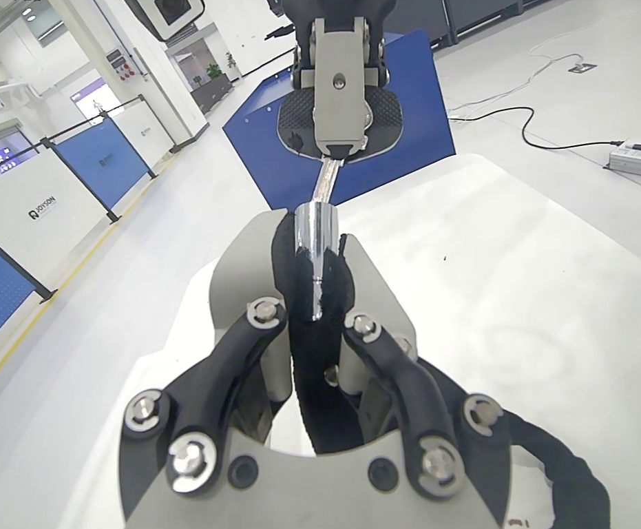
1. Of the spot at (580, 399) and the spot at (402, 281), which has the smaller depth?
spot at (580, 399)
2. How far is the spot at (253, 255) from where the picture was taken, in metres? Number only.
0.10
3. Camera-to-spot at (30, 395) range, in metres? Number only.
1.80
